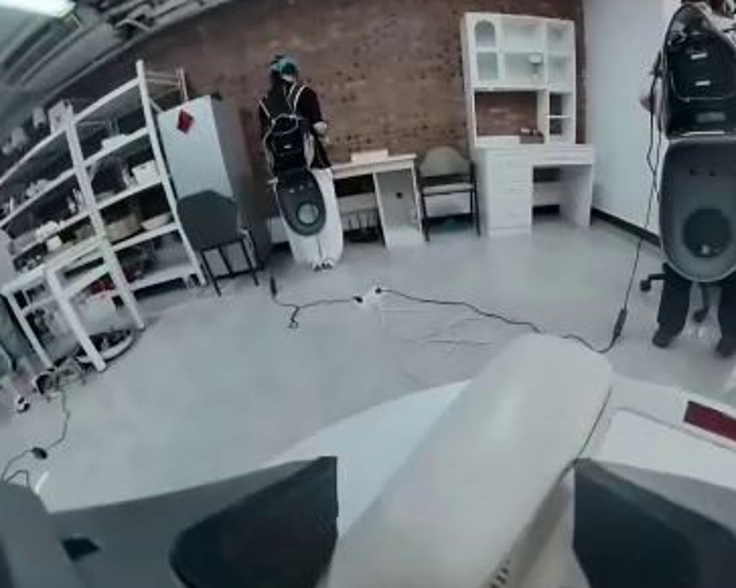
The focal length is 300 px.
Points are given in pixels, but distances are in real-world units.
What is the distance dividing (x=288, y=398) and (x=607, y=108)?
11.133ft

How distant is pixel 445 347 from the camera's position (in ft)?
4.34

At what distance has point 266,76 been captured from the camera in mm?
2602

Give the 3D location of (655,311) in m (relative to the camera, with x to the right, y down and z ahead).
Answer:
(1.508, 0.074, 1.158)

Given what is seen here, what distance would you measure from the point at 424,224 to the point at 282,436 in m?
2.10

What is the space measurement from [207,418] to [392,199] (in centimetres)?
238.4

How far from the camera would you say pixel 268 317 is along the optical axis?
6.548 ft

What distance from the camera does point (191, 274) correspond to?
2.90m

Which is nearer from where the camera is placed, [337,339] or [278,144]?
[337,339]

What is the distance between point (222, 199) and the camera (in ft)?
6.98

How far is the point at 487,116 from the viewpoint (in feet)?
8.40

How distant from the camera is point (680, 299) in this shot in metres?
0.86

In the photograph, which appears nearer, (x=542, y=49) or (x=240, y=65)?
(x=542, y=49)

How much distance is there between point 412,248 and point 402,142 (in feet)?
3.58

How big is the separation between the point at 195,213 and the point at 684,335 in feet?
10.10

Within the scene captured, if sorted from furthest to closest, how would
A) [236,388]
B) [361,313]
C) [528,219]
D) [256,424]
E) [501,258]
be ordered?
[528,219] → [501,258] → [361,313] → [236,388] → [256,424]

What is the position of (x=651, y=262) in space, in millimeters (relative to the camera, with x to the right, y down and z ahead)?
(1980, -263, 1566)

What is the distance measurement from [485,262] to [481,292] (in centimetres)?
45.9

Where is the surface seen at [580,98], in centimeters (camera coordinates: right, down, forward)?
(202.5, -207.4, 232.2)

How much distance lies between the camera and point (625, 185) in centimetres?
202.3

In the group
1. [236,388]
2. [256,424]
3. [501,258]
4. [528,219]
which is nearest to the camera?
[256,424]

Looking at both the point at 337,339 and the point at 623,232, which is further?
the point at 623,232

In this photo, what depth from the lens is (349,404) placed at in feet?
3.82
